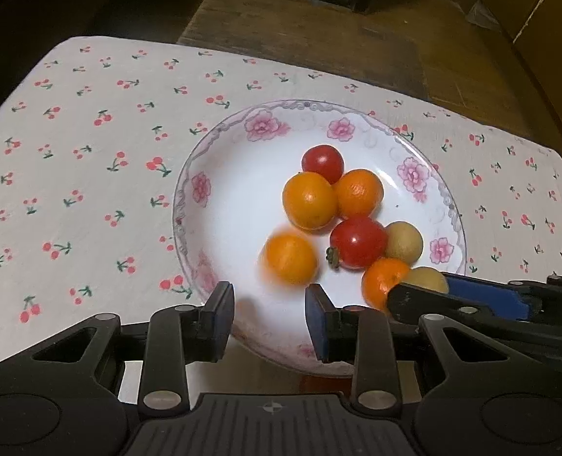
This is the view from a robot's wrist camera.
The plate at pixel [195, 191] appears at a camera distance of 209mm.
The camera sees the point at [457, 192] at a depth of 286mm.
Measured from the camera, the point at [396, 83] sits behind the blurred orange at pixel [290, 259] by 161mm.
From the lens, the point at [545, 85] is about 729mm away.
